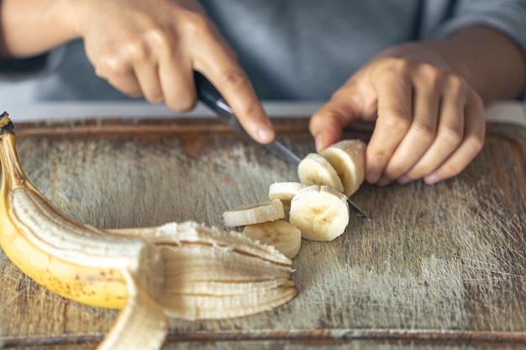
For my lab report, what is the width of the banana slice near (319,212)? Use mm. A rough figure will do. about 32 mm
Which has the lower depth value, the knife near (235,125) or the banana slice near (319,212)? the banana slice
The banana slice near (319,212) is how far from the knife near (235,125)? Use mm. A rough figure will do. about 103 mm
